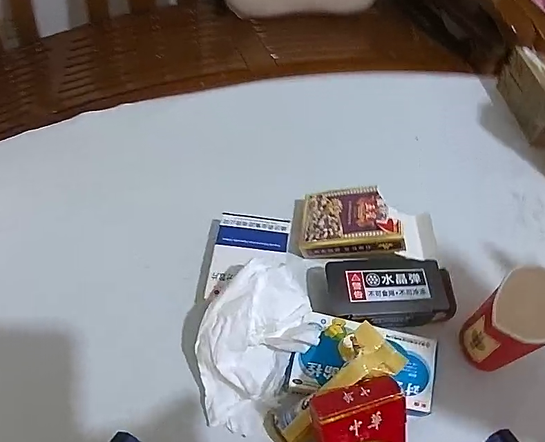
### Compare the depth of point 90,250 and point 233,174. Which is farther?
Point 233,174

### i need the depth for point 210,365
No need to be exact.
~29 cm

### What's the depth to point 363,258? No need to be exact.
~35 cm

